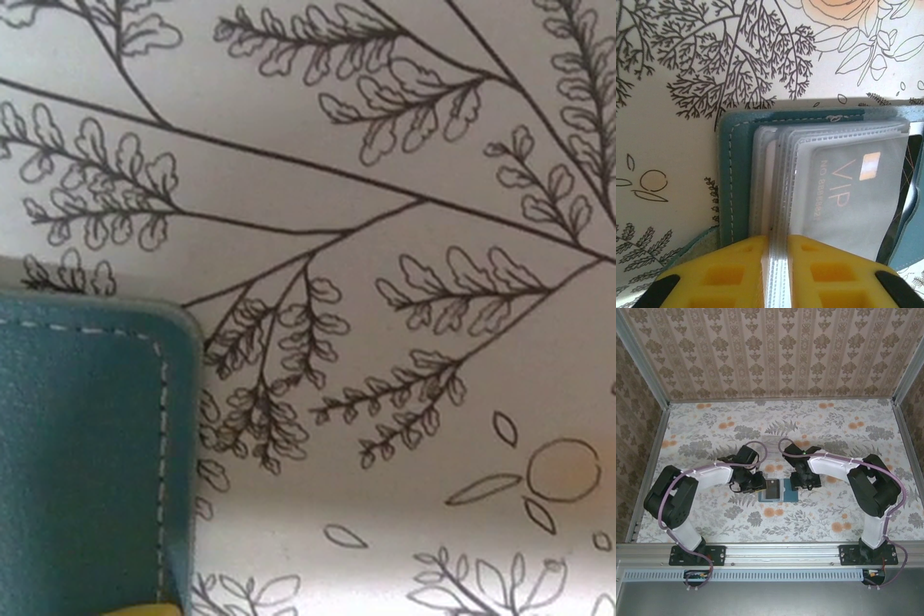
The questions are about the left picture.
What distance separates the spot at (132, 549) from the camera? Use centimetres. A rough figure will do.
9
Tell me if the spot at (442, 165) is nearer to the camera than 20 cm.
yes
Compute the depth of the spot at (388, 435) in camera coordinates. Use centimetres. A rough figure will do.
9
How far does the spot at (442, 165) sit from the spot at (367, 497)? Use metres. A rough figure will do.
0.04
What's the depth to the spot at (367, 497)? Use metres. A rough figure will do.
0.09
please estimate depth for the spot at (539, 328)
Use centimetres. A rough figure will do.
8
